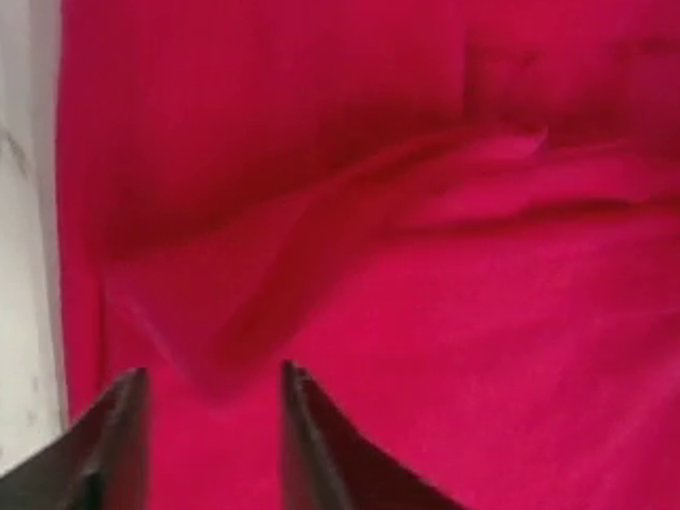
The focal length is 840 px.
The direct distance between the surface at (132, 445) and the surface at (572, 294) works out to 0.166 m.
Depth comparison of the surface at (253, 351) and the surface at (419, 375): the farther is the surface at (419, 375).
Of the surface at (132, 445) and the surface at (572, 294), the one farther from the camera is the surface at (572, 294).
